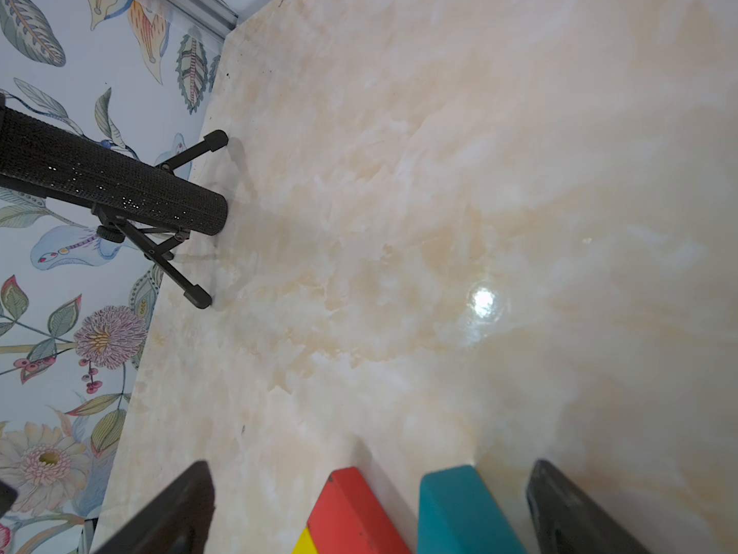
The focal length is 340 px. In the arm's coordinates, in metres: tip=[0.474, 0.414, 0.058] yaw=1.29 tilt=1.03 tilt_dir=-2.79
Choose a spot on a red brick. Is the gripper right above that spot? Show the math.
Red brick: pixel (358, 532)
Going straight down, the gripper lands at: (453, 468)
Offset right in the picture ≈ -0.033 m
Offset up in the picture ≈ -0.022 m
Picture right, in the arm's axes = (cos(yaw), sin(yaw)) = (cos(1.29), sin(1.29)) = (0.277, 0.961)
Picture up, in the arm's axes = (-sin(yaw), cos(yaw)) = (-0.961, 0.277)
Move = offset right × picture right + offset up × picture up = -0.033 × (0.277, 0.961) + (-0.022) × (-0.961, 0.277) = (0.012, -0.038) m
New position = tip + move = (0.474, 0.414) + (0.012, -0.038) = (0.486, 0.376) m
Distance to move = √(0.012² + (-0.038)²) = 0.040 m
Lined up (within 0.02 m)? 0.040 ≥ 0.02, so no
